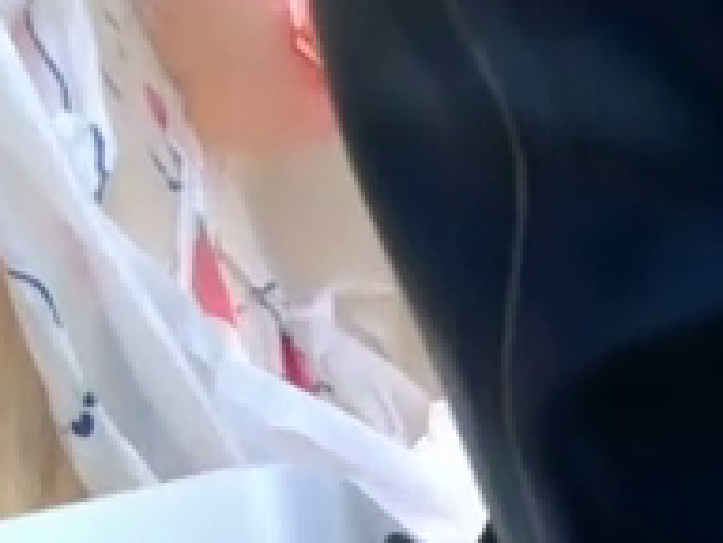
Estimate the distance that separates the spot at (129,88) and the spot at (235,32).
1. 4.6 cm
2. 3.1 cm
1
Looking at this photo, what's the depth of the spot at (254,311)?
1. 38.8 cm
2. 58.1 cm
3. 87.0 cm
1
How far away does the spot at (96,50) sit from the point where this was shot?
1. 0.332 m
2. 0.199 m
1
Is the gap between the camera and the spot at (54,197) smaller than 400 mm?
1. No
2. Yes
2
